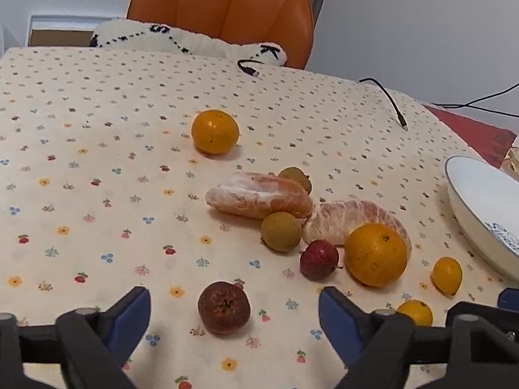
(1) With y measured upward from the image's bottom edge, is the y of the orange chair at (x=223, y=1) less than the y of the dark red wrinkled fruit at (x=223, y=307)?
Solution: no
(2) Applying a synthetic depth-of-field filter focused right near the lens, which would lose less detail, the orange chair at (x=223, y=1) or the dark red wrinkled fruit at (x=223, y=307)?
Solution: the dark red wrinkled fruit
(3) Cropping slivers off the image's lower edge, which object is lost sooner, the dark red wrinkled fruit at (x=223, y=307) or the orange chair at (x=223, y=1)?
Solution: the dark red wrinkled fruit
